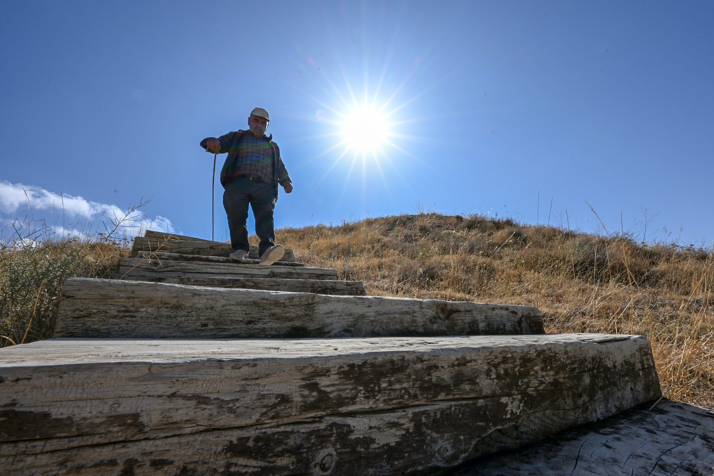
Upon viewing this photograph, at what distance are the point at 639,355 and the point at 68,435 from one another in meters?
2.09

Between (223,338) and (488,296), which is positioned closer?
(223,338)

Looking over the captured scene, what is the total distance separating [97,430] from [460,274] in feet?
15.6

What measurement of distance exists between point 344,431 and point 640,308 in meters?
4.60

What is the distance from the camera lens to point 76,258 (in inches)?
112

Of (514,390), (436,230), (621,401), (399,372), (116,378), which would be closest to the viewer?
(116,378)

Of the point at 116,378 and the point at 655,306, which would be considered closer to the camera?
the point at 116,378

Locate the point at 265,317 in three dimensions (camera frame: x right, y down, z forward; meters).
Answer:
(-0.38, 0.33, 1.43)

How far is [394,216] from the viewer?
12625 millimetres

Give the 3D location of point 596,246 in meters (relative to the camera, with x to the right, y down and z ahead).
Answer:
(4.58, 0.17, 6.52)

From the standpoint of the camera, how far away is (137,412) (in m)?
0.70

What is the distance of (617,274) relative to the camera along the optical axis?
506 centimetres

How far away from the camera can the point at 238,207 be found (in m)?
3.80

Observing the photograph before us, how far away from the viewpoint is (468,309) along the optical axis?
1.81 meters

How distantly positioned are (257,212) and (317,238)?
620 cm

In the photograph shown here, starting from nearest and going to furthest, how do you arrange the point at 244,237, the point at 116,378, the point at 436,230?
the point at 116,378
the point at 244,237
the point at 436,230

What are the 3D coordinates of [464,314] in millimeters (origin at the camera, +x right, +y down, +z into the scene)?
(568, 404, 1798)

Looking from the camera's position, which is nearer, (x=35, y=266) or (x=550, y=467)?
(x=550, y=467)

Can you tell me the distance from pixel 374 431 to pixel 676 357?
2.54 m

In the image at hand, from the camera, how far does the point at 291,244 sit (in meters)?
9.13

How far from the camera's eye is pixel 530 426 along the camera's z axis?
3.75ft

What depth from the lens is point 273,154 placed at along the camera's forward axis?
13.5ft

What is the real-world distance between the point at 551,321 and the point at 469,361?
298 cm
